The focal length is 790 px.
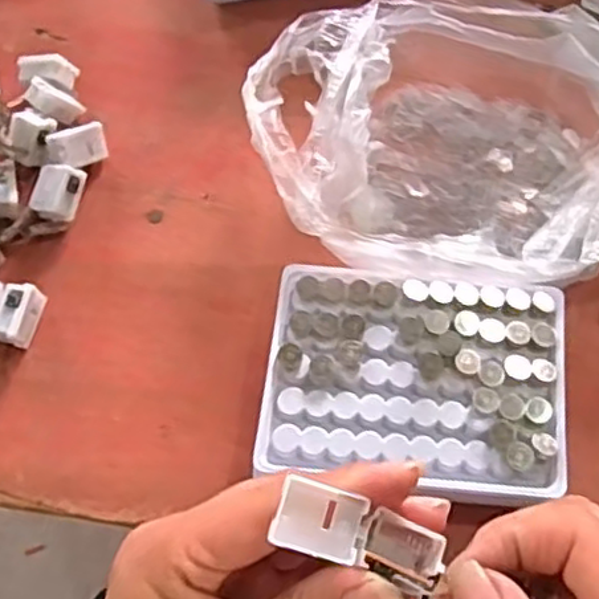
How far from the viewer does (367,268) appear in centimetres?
36.7

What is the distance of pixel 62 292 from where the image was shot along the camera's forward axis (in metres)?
0.409

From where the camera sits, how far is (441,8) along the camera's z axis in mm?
392

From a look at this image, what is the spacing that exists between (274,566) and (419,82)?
270 mm

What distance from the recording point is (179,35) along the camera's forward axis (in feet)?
1.508

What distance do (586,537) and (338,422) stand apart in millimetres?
138

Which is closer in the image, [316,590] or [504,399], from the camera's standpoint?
[316,590]

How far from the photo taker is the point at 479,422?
13.22 inches

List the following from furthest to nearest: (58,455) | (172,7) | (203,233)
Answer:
(172,7)
(203,233)
(58,455)

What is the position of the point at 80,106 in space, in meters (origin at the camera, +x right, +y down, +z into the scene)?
(-0.118, -0.105, 0.438)

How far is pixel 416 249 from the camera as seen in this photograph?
14.01 inches

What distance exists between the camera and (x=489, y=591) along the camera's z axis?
22.8 cm

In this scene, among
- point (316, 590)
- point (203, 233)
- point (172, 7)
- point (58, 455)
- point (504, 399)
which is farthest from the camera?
point (172, 7)

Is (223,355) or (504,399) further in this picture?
(223,355)

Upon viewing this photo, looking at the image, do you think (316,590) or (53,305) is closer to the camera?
(316,590)

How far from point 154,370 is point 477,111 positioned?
0.218 meters

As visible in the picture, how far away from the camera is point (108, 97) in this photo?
44.6 centimetres

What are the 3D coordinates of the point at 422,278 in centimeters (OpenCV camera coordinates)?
(5.7, -1.0, 36.3)

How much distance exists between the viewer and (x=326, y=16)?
1.253ft

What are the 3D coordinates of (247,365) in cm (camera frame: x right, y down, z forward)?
(-2.4, 3.1, 38.7)

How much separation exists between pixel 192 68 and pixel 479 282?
0.691 feet

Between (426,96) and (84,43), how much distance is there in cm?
20.0

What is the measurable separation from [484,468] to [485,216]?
0.432 feet
